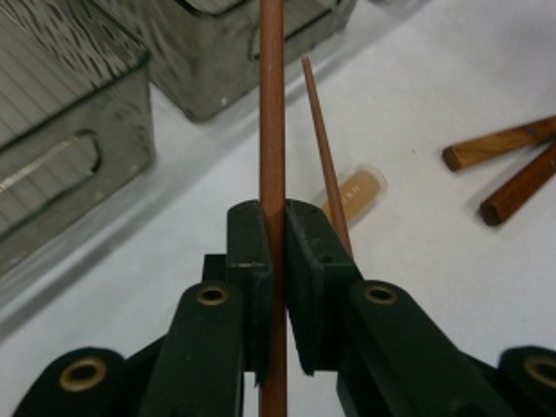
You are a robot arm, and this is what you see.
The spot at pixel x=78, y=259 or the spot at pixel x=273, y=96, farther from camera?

The spot at pixel x=78, y=259.

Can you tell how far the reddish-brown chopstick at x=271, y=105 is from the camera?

9.9 cm.

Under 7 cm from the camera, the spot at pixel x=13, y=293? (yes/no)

No.

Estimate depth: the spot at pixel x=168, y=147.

22.1 cm.

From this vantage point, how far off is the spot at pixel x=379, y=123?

26.1 cm.

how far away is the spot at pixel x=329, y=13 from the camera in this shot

25.1 cm.

